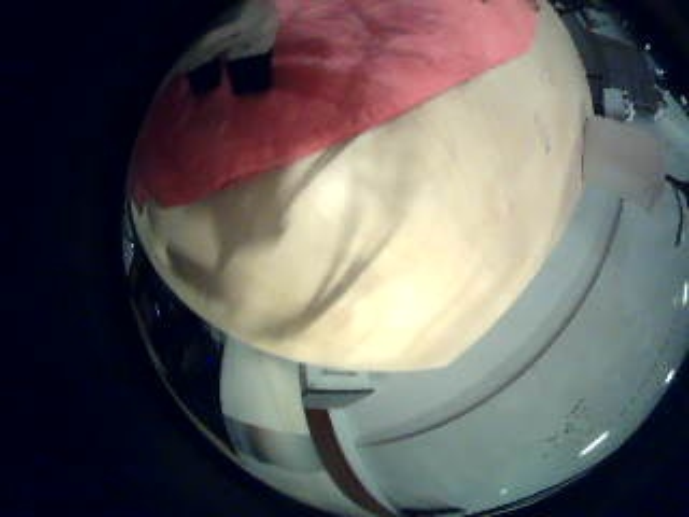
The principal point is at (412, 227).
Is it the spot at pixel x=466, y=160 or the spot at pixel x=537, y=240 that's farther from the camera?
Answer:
spot at pixel x=537, y=240
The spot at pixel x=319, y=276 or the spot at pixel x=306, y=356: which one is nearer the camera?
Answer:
spot at pixel x=319, y=276
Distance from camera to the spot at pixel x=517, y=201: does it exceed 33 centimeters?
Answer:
no
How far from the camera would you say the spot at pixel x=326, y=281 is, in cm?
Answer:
9.2
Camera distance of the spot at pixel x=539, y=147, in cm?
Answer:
13.5
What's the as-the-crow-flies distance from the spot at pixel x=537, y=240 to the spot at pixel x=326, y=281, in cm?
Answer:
27.9
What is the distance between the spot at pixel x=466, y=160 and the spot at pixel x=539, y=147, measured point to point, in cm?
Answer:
11.4
